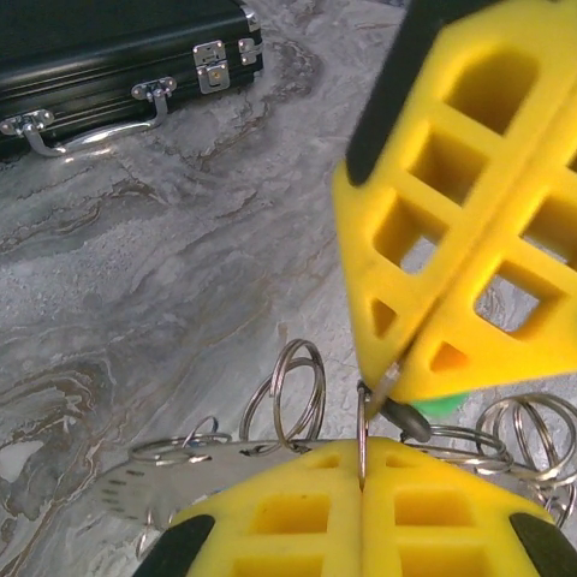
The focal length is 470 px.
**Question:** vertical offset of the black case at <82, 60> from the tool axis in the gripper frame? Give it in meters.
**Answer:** It's 0.076 meters up in the gripper's frame.

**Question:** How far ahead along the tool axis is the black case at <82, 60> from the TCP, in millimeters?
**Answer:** Approx. 304 millimeters.

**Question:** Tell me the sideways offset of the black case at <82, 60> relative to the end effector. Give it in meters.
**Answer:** My estimate is 0.200 meters left.

